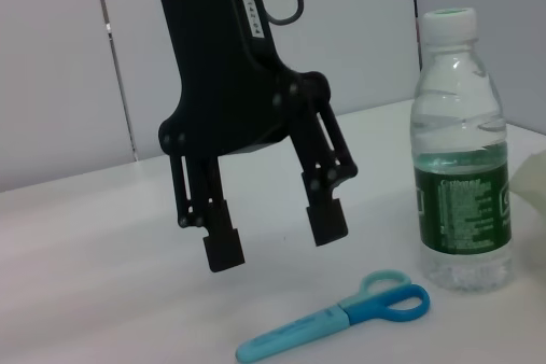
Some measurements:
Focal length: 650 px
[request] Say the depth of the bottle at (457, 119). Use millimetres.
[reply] 392 millimetres
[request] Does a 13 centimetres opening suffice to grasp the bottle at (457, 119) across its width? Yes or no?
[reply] yes
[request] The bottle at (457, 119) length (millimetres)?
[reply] 176 millimetres
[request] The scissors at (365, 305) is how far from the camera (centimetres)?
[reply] 40.4 centimetres
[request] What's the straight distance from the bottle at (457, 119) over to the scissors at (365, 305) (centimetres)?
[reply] 12.8 centimetres
